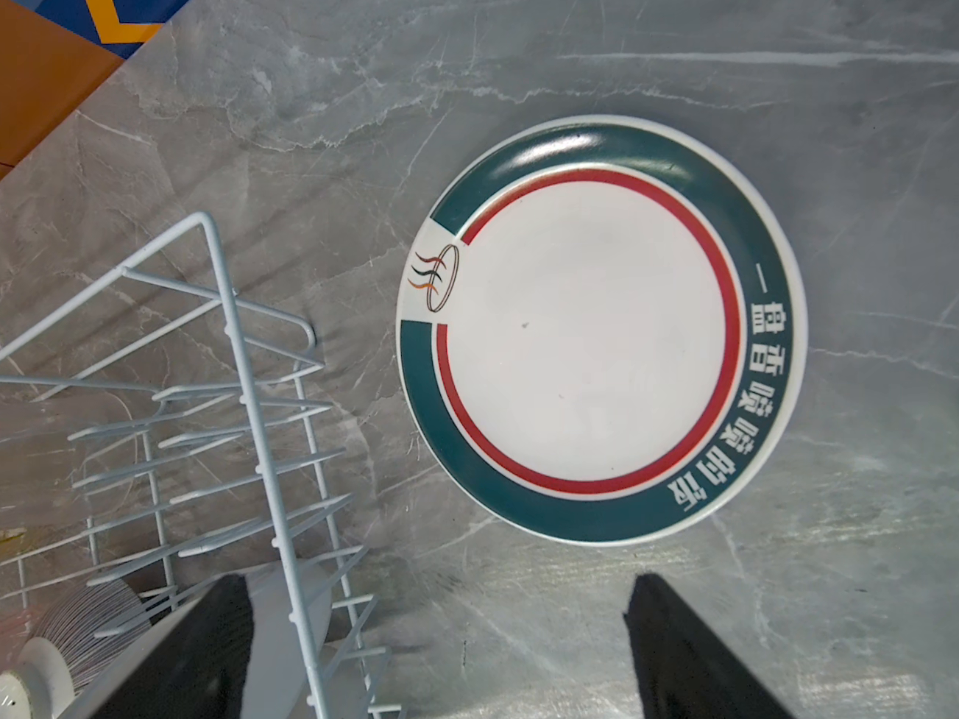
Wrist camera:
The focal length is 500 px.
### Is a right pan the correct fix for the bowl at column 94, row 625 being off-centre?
no

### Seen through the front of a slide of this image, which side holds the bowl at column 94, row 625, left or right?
left

